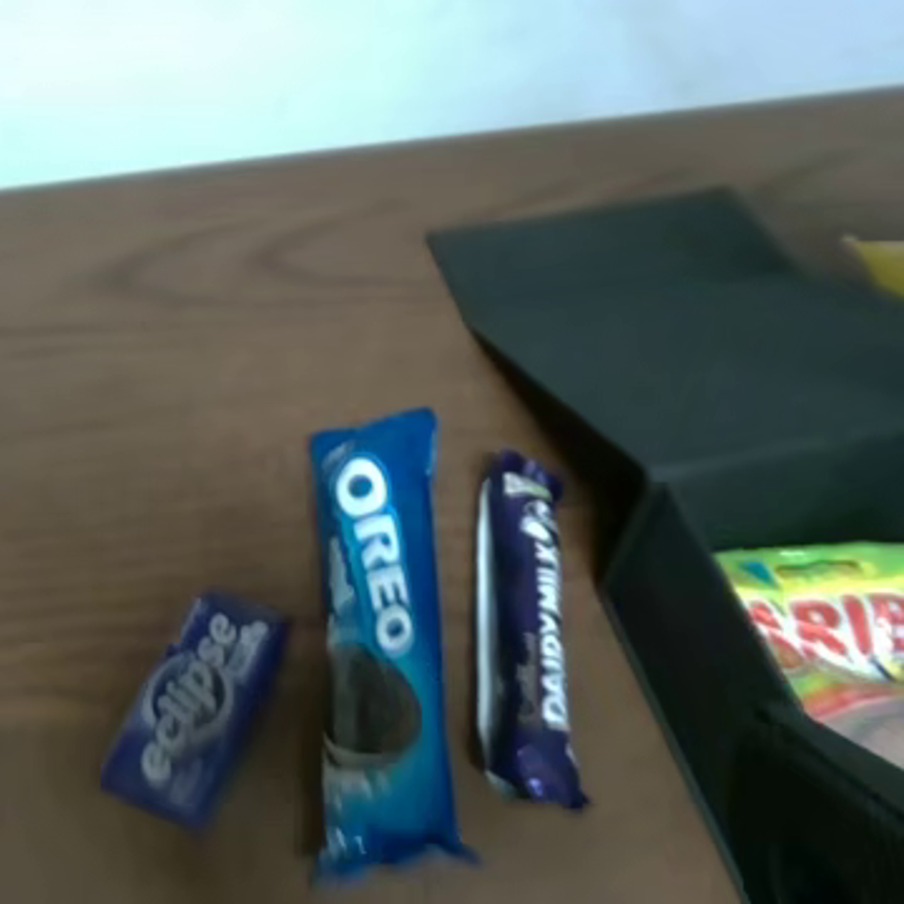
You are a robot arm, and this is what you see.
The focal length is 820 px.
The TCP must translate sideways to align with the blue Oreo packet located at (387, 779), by 13 mm to the right.
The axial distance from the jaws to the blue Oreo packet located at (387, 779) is 112 mm.
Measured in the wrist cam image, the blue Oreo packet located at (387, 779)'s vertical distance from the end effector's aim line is 130 mm down.
